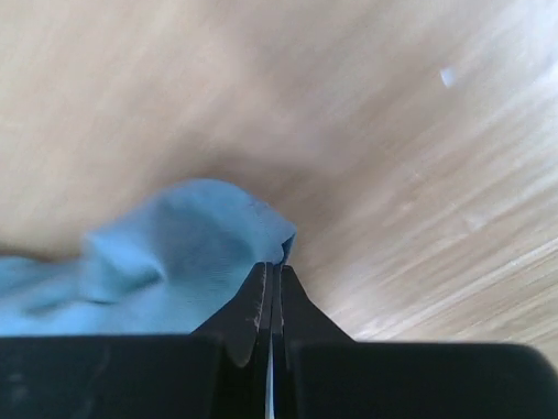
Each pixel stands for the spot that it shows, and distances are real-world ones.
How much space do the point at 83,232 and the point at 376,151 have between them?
0.17 m

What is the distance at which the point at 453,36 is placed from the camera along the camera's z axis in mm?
147

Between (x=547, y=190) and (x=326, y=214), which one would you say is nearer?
(x=547, y=190)

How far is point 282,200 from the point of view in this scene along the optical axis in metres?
0.19

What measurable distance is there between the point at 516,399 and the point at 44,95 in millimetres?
239

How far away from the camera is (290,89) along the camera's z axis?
17.2 cm

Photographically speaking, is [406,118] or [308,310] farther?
[406,118]

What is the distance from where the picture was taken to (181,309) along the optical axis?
0.646ft

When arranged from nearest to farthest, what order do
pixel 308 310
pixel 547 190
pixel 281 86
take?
pixel 308 310 → pixel 547 190 → pixel 281 86

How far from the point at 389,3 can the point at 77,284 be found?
199 millimetres

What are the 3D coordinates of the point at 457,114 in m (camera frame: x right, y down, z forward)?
(0.064, -0.034, 0.154)

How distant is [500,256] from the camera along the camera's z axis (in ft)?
0.54

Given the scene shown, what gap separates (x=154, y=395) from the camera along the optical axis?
3.2 cm

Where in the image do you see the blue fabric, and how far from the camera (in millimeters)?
[171, 255], 193 millimeters

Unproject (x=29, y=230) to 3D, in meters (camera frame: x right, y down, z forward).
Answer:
(-0.147, 0.012, 0.253)

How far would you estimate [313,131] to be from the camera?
0.17 metres

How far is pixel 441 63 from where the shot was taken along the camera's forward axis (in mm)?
151

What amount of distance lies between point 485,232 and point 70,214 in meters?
0.21
